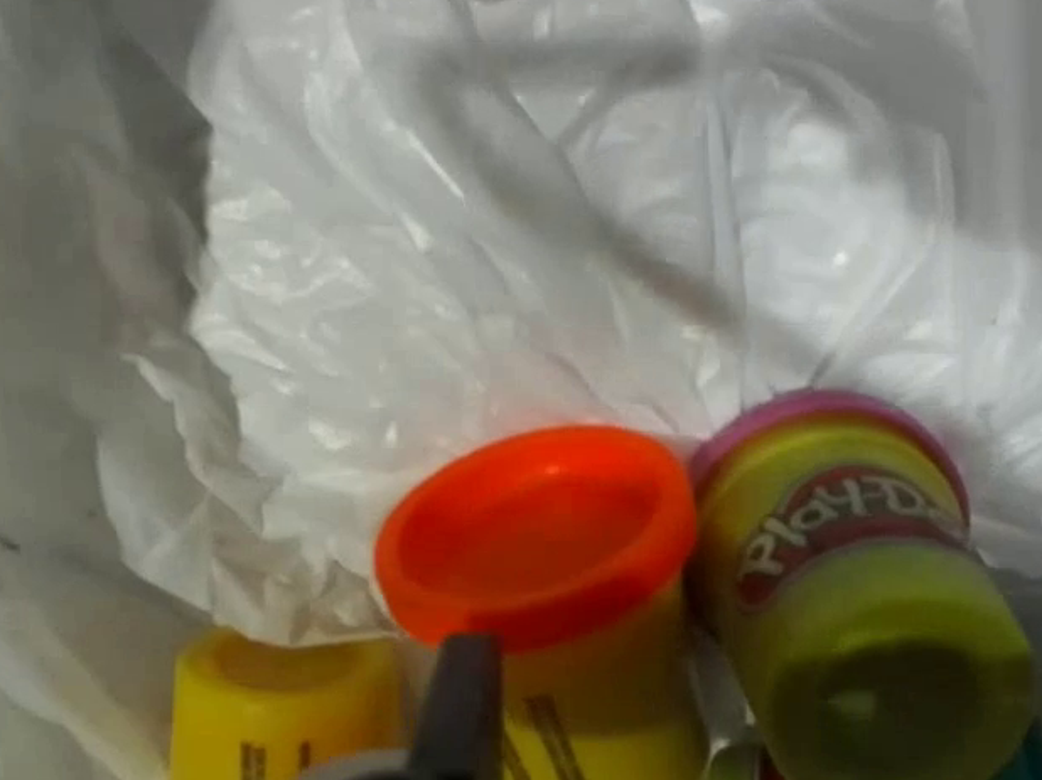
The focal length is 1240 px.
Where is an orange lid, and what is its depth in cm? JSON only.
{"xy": [535, 539], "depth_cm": 19.2}
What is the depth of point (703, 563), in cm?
19.5
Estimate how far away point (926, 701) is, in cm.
16.9
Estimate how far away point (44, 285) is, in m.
0.190
